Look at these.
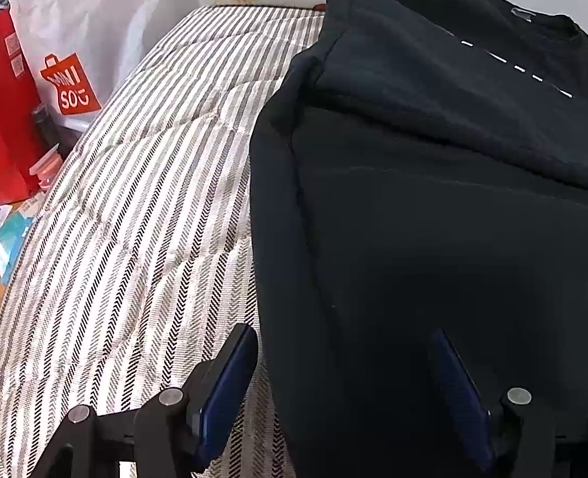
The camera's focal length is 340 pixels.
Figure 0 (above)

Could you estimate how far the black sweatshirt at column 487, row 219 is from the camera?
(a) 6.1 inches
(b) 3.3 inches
(a) 6.1 inches

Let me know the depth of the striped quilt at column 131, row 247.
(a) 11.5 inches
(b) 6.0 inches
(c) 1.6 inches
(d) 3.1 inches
(b) 6.0 inches

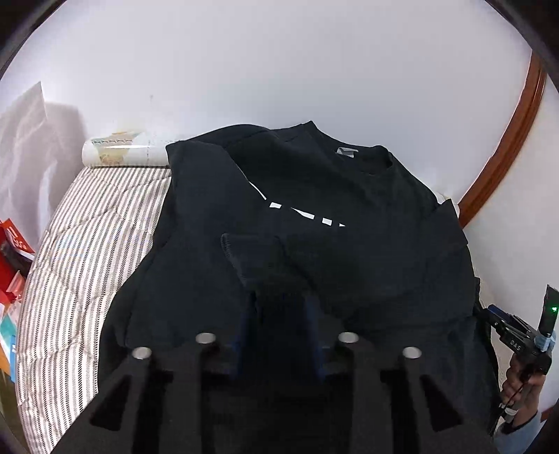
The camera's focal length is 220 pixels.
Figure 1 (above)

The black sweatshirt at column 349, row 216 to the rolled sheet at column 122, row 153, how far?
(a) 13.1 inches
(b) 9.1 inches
(a) 13.1 inches

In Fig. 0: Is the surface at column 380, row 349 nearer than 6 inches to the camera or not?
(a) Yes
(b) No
(a) Yes

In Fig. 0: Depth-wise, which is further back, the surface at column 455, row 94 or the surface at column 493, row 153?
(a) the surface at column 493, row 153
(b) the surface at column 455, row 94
(b) the surface at column 455, row 94

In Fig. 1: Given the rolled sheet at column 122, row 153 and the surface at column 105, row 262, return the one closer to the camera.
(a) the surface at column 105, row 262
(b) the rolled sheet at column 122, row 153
(a) the surface at column 105, row 262

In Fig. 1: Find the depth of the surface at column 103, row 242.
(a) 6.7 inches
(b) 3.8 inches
(a) 6.7 inches

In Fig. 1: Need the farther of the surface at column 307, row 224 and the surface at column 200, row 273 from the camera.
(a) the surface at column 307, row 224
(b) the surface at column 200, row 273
(a) the surface at column 307, row 224

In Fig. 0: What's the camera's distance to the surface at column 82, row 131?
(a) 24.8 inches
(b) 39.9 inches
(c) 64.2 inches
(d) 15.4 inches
(d) 15.4 inches

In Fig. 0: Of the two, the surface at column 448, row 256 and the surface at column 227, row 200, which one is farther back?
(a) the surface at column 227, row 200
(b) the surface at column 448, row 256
(a) the surface at column 227, row 200

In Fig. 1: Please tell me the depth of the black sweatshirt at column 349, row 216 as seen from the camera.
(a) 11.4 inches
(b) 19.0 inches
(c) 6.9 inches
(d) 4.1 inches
(a) 11.4 inches

